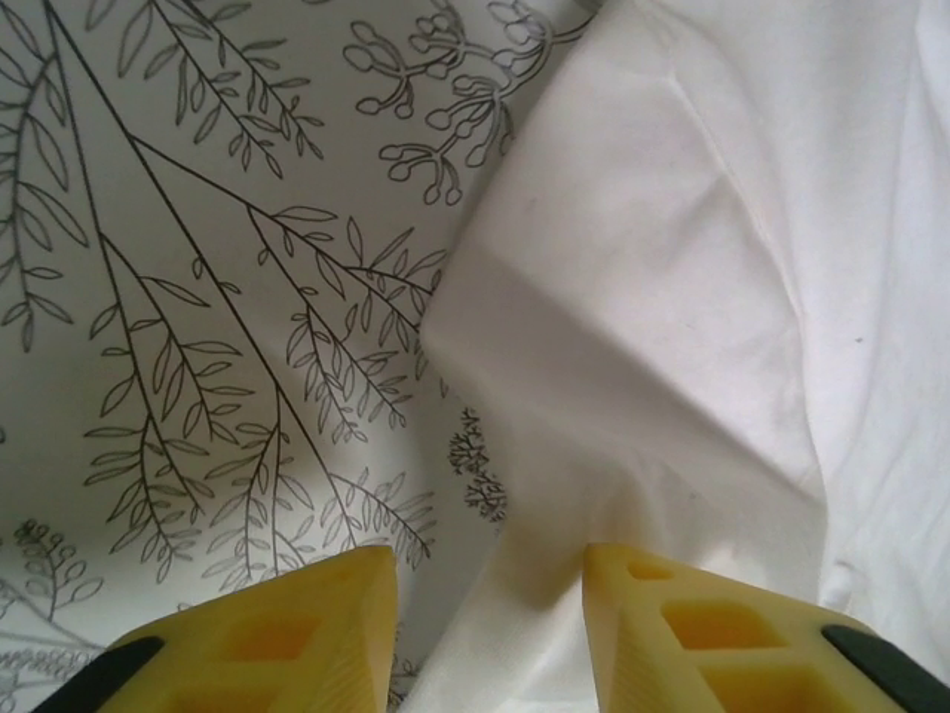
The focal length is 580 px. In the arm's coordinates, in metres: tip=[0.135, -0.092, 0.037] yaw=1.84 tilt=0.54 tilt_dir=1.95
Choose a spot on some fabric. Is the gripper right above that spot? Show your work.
Fabric: pixel (688, 315)
Going straight down, the gripper lands at: (415, 479)
Error right in the picture: about 0.073 m
Error up in the picture: about 0.023 m
Picture right, in the arm's axes = (cos(yaw), sin(yaw)) = (cos(1.84), sin(1.84)) = (-0.266, 0.964)
Picture up, in the arm's axes = (-sin(yaw), cos(yaw)) = (-0.964, -0.266)
Move = error right * picture right + error up * picture up = 0.073 * (-0.266, 0.964) + 0.023 * (-0.964, -0.266) = (-0.042, 0.064) m
Goal = tip + move = (0.135, -0.092) + (-0.042, 0.064) = (0.093, -0.028) m
Distance to move = sqrt((-0.042)^2 + 0.064^2) = 0.077 m
Lined up (within 0.02 m)? 0.077 >= 0.02, so no
